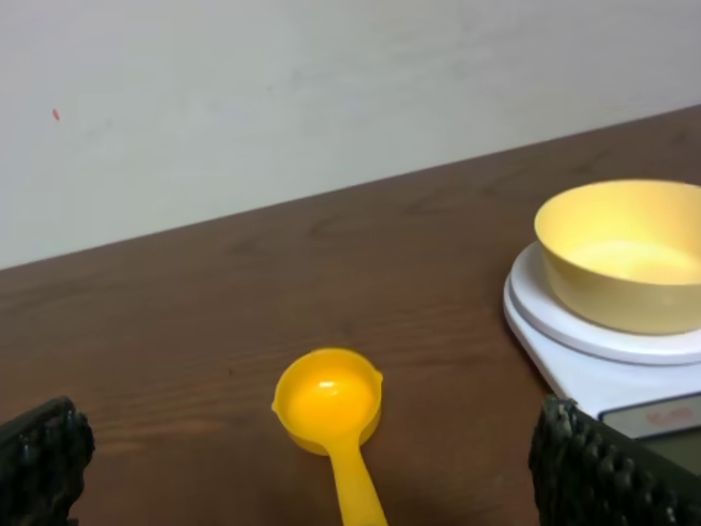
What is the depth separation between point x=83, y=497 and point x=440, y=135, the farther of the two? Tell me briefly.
Roughly 0.338 m farther from the camera.
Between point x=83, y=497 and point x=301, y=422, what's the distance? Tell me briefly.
Looks like 0.142 m.
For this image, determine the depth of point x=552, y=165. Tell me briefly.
Approximately 0.580 m.
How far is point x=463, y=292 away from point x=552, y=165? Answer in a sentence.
The distance is about 0.273 m.
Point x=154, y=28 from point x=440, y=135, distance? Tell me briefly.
Best guess: 0.358 m.
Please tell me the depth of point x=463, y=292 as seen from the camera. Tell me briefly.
Depth: 0.397 m.
